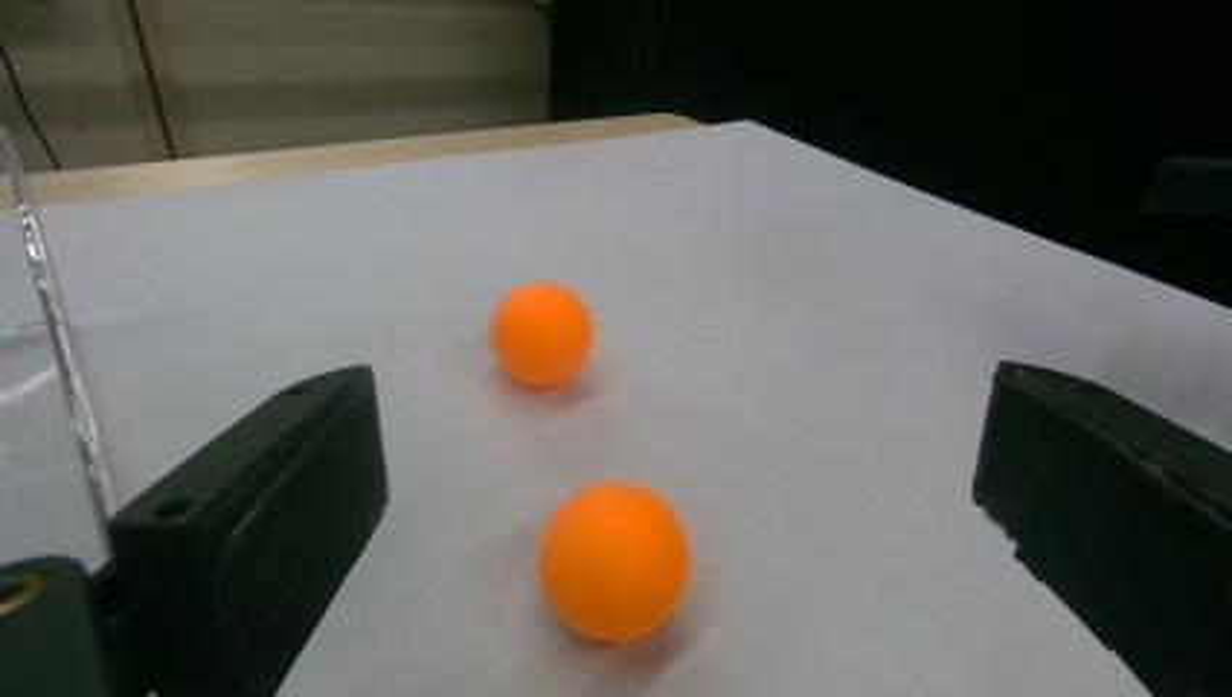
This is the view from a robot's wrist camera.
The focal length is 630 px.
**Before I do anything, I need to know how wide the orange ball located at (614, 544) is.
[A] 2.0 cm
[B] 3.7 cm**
B

